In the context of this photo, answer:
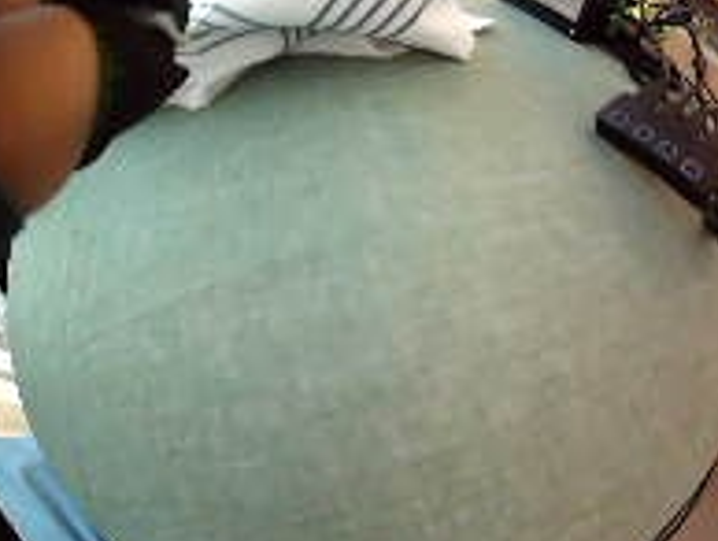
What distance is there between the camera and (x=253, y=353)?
0.119m

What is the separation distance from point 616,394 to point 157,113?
366 mm

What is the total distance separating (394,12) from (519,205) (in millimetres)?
137

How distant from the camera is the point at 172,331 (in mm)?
126

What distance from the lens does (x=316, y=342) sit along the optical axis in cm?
11.8

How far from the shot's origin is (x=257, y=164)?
15.8 cm

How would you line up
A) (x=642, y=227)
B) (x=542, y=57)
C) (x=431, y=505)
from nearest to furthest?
(x=431, y=505)
(x=642, y=227)
(x=542, y=57)

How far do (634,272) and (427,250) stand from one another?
11.6 cm

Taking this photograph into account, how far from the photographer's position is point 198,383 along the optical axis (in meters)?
0.115

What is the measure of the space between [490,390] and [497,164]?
0.110m

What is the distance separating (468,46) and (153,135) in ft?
0.821

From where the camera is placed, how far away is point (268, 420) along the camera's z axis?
0.107 m

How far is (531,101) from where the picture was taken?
0.156 metres

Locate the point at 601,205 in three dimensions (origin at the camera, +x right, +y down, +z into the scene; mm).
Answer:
(131, -35, 127)

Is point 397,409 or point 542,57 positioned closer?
point 397,409

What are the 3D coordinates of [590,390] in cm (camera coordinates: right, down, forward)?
(9.8, 5.3, 9.7)

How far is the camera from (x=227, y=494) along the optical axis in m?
0.094

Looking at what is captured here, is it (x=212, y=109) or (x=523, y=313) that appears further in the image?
(x=212, y=109)

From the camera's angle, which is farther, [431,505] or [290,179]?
[290,179]

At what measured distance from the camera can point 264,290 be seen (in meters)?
0.129

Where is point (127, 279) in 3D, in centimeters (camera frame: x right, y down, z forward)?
(-13.1, 0.6, 14.0)

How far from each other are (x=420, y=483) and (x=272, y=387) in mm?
68

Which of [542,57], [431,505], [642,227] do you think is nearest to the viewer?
[431,505]
